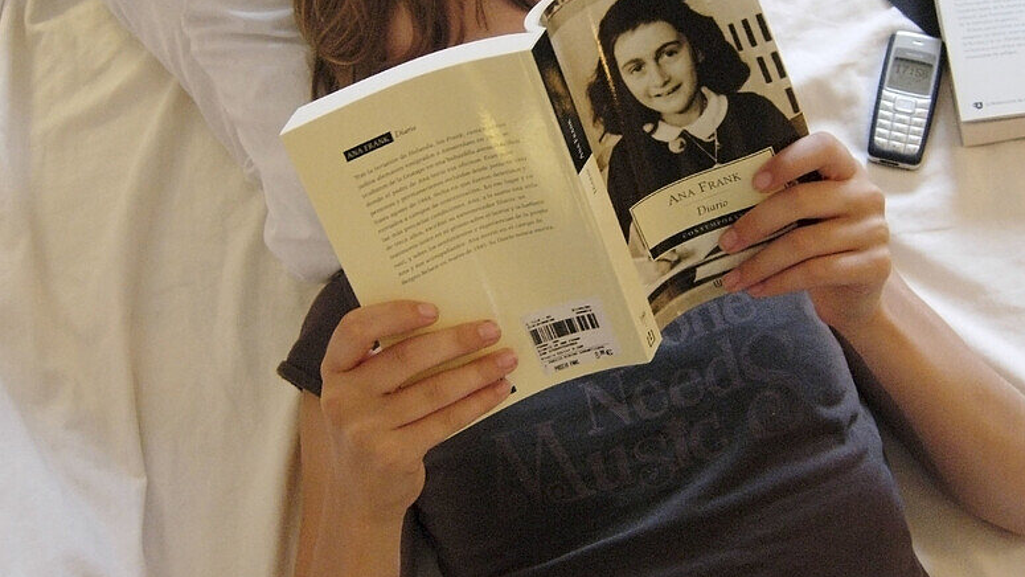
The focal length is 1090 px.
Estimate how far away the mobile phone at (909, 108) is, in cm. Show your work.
Opposite edges: (920, 32), (891, 166)
Real size across the line of sight ~ 13.6 cm
Size in pixels = sqrt((920 - 891)**2 + (166 - 32)**2) = 137 px
Distance from the camera = focal length * real size / size in pixels = 1090 * 13.6 / 137 = 108.2 cm
